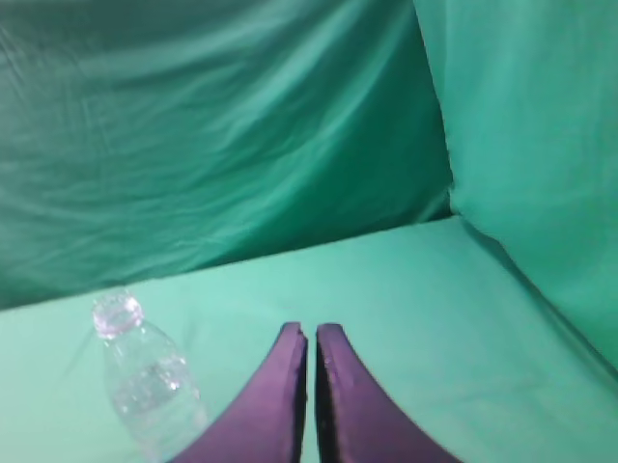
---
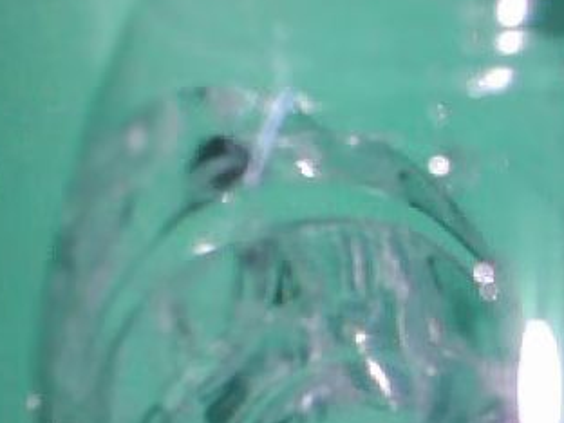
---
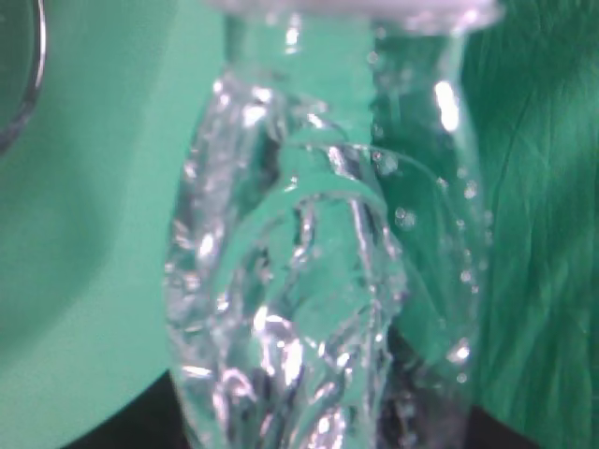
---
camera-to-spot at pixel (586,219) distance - 36.2 cm
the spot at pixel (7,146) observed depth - 16.1 cm
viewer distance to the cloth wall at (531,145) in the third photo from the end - 39.2 cm
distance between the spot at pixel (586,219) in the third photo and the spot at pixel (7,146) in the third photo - 38.4 cm
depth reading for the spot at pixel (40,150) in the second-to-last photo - 22.2 cm
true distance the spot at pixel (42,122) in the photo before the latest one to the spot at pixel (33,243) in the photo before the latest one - 3.3 cm
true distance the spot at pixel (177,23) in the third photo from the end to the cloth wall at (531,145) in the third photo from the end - 46.9 cm
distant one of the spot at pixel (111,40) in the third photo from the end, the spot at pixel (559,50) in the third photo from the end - The spot at pixel (111,40) in the third photo from the end
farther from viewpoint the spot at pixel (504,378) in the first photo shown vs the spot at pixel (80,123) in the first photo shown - The spot at pixel (80,123) in the first photo shown
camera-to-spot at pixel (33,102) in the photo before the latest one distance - 22.6 cm
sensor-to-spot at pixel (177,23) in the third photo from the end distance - 62.7 cm
